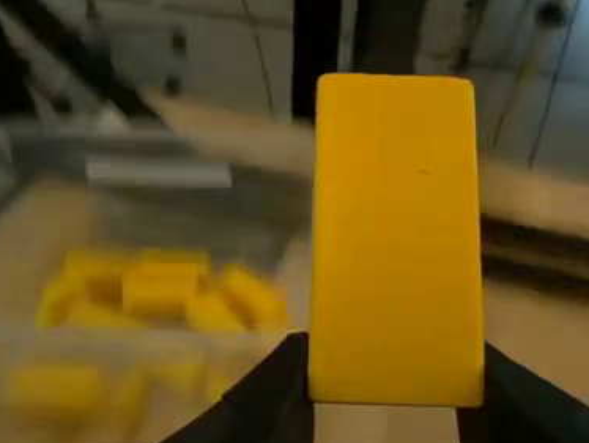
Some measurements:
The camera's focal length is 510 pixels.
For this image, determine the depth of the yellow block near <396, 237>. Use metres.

0.090 m

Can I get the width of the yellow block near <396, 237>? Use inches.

1.2 in

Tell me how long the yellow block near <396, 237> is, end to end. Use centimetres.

6.0 cm

